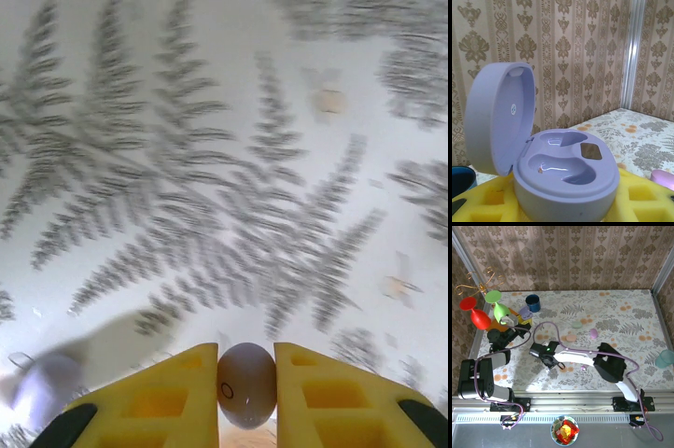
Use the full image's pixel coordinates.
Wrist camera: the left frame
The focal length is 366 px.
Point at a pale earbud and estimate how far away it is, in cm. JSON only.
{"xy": [247, 383], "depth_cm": 8.4}
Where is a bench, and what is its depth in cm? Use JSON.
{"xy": [221, 140], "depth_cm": 11.8}
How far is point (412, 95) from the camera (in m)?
0.13
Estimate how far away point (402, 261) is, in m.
0.14
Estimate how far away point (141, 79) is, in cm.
11.1
